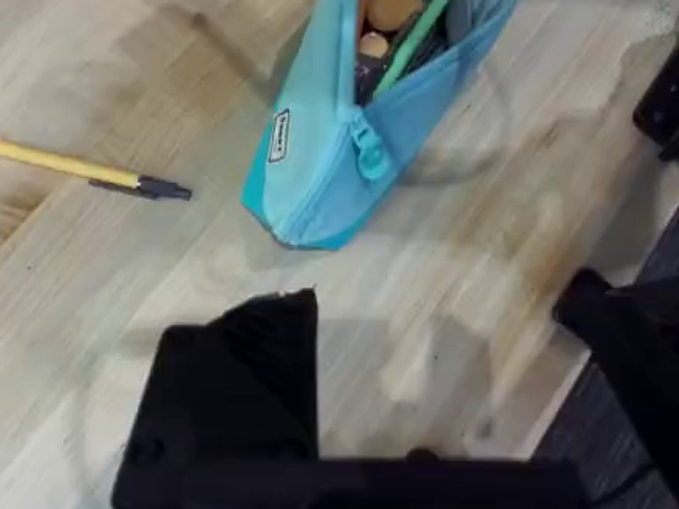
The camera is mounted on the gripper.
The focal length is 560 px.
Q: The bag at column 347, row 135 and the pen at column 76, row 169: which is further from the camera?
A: The pen, by depth.
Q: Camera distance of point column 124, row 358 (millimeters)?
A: It's roughly 347 millimeters from the lens.
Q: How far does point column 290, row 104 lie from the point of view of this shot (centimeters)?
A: Roughly 34.5 centimeters from the viewpoint.
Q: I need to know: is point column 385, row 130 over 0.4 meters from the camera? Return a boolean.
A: False
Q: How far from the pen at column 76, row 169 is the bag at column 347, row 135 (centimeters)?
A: I'd say 18.2 centimeters.
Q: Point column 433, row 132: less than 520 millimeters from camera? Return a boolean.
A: True
